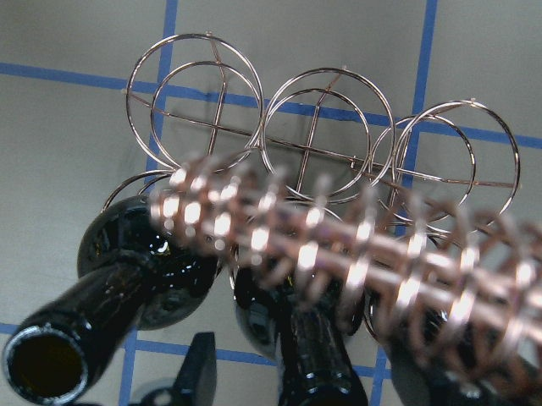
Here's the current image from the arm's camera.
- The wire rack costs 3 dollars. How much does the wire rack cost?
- 3 dollars
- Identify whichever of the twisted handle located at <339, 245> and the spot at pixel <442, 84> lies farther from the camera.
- the spot at pixel <442, 84>
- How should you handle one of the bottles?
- Grip it gently and avoid knocking it.
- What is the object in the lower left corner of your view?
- It is a dark, shiny bottle with its open neck facing the camera.
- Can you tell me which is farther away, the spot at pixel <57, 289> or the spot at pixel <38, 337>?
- the spot at pixel <57, 289>
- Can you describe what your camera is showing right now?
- Dark, shiny bottles are resting in a metal wire rack with round loops. A blurry, copper-coloured twisted piece crosses in front of them, close to the camera. Behind everything is a pale surface marked with blue lines.
